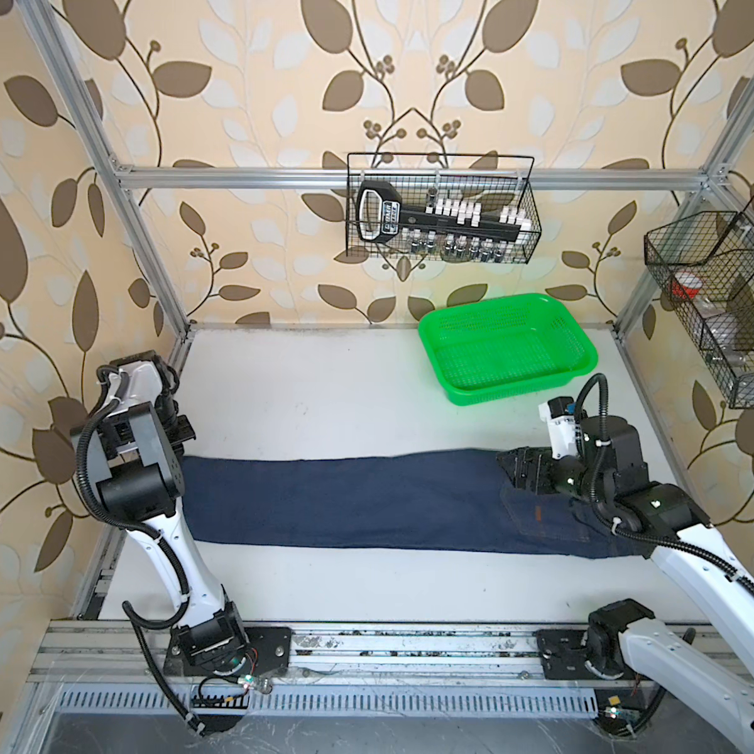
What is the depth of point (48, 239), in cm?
78.8
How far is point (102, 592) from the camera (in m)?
0.840
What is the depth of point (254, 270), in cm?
112.9
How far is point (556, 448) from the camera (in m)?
0.693
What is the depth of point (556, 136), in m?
0.885
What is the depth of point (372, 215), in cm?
87.5
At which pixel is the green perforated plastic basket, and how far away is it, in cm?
(483, 350), 117.4 cm
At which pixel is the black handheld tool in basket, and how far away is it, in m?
(381, 216), 0.867 m
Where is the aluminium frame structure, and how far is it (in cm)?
(120, 180), 93.2 cm
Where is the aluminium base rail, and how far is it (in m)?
(94, 668), 0.741 m
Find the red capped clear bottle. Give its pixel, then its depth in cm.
(687, 285), 82.3 cm
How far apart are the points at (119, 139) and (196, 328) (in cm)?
49.2
